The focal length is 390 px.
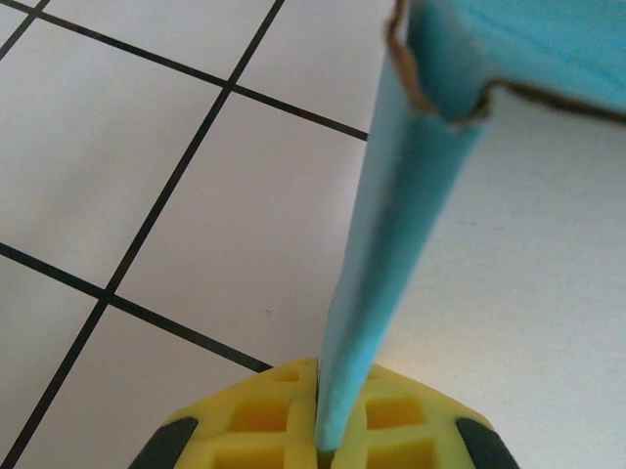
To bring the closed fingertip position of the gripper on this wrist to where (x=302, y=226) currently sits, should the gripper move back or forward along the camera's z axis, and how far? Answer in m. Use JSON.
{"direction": "forward", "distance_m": 0.056}

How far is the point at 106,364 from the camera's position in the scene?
0.437 feet

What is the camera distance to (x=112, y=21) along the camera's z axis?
177 mm

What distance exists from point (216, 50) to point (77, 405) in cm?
15.2

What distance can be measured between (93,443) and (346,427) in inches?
4.27

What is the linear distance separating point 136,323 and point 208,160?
68 mm

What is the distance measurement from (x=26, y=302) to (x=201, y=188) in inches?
2.95

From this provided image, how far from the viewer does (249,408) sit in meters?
0.07

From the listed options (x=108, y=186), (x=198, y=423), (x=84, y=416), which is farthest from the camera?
(x=108, y=186)

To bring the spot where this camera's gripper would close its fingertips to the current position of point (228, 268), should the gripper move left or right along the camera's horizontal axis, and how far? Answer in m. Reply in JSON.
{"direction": "left", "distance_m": 0.032}

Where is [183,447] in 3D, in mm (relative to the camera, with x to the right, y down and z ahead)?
(-19, 31, 56)

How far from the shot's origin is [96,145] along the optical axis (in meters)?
0.16

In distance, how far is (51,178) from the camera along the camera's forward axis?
153 mm

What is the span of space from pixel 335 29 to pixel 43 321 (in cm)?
17.1

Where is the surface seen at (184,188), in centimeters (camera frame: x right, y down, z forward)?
(-5.0, -1.9, 15.3)

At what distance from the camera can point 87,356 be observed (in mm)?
134

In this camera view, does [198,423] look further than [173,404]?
No

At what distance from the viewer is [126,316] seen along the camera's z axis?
0.14 m

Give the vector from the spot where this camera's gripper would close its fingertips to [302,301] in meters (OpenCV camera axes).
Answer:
(-0.005, -0.011, 0.047)

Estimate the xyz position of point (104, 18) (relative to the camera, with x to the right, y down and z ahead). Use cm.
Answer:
(-9.6, -10.1, 17.7)

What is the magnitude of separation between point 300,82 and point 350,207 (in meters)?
0.06

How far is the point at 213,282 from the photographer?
14.2 centimetres

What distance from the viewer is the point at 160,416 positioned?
0.13 meters

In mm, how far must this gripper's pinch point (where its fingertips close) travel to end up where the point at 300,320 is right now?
46

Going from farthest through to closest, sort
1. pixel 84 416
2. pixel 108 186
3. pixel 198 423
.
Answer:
pixel 108 186, pixel 84 416, pixel 198 423
